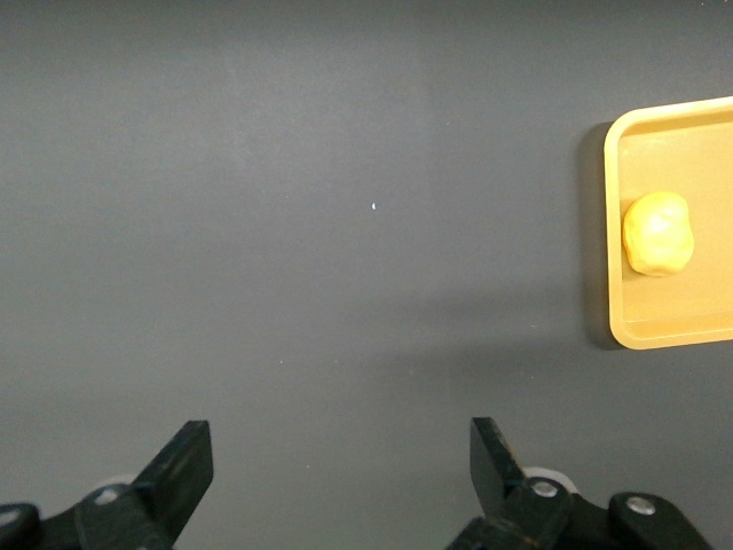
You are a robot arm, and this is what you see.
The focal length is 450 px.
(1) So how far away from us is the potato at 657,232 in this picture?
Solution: The depth is 17.8in.
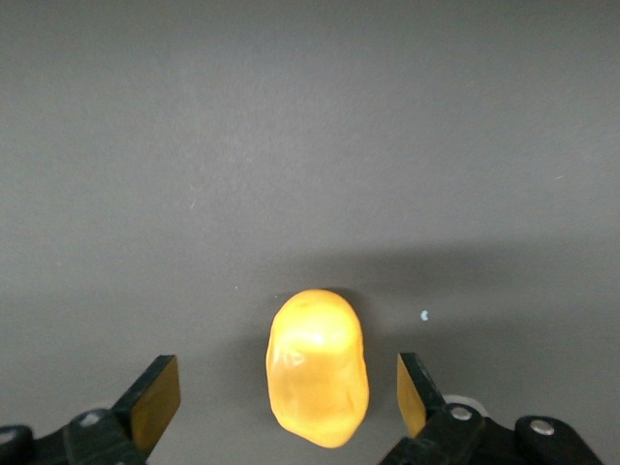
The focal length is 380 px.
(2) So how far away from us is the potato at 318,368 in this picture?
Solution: The depth is 7.9in.
